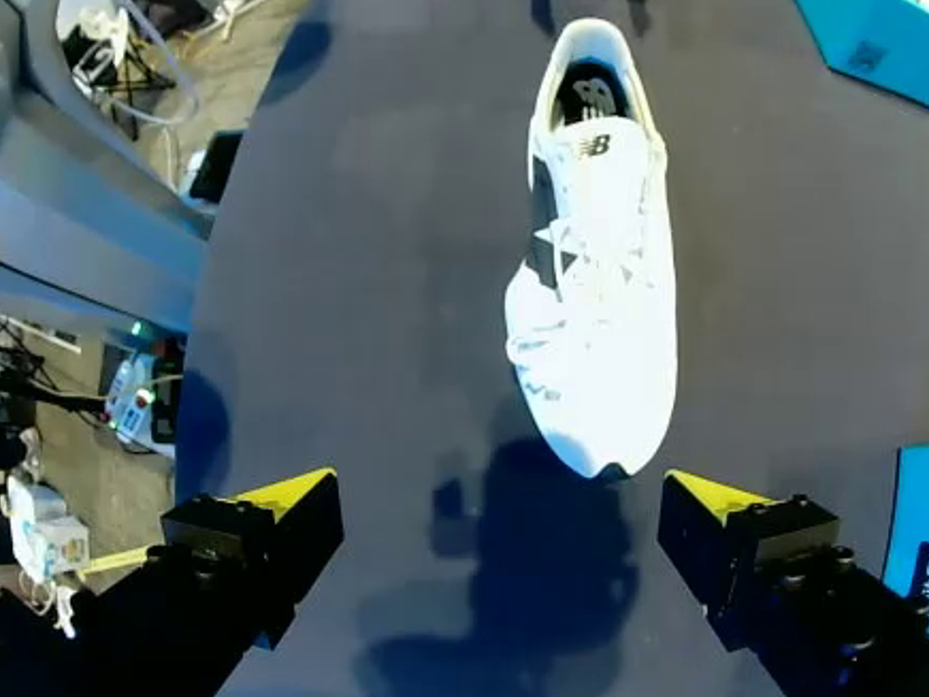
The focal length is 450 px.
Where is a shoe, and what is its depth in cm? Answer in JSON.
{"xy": [593, 286], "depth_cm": 23.8}
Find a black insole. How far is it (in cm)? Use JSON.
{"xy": [589, 90], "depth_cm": 31.3}
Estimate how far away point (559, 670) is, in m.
0.255
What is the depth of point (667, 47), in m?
0.371
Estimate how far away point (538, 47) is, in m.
0.384
